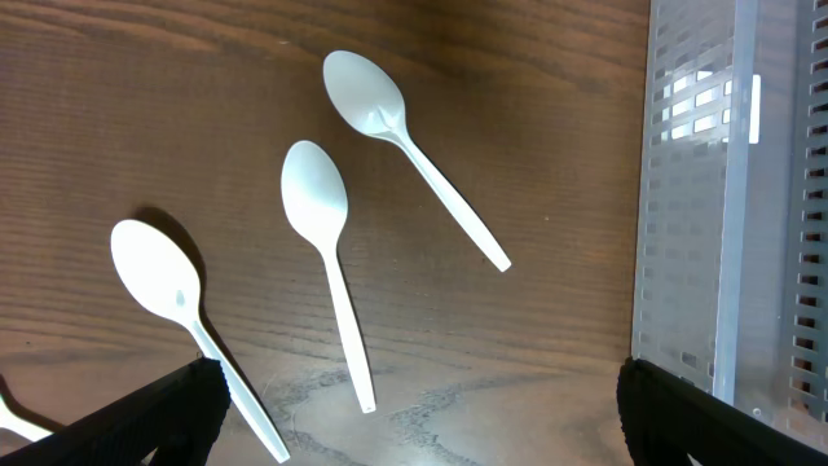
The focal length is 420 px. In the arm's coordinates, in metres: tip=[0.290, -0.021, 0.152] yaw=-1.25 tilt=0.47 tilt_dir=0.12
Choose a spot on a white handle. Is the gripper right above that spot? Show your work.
White handle: at (346, 319)
Spot straight below the gripper: (388, 290)
Gap right in the picture ≈ -0.026 m
Gap up in the picture ≈ -0.018 m
Picture right, in the arm's axes = (cos(yaw), sin(yaw)) = (cos(-1.25), sin(-1.25)) = (0.315, -0.949)
Picture up, in the arm's axes = (-sin(yaw), cos(yaw)) = (0.949, 0.315)
Move = gap right * picture right + gap up * picture up = -0.026 * (0.315, -0.949) + (-0.018) * (0.949, 0.315) = (-0.025, 0.019) m
Goal = tip + move = (0.290, -0.021) + (-0.025, 0.019) = (0.265, -0.002) m
Length of the move = sqrt((-0.025)^2 + 0.019^2) = 0.031 m
Lined up (within 0.02 m)? 0.031 >= 0.02, so no
